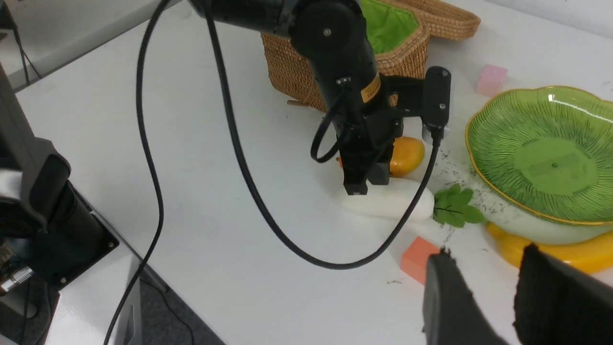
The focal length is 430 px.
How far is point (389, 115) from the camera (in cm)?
42.0
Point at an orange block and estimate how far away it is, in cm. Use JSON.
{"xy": [418, 256], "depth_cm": 50.2}
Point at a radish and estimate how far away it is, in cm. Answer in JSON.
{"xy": [385, 203], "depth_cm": 55.6}
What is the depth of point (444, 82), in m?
0.424
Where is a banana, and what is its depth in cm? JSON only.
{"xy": [584, 254], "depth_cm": 48.5}
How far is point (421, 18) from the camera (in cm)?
64.6
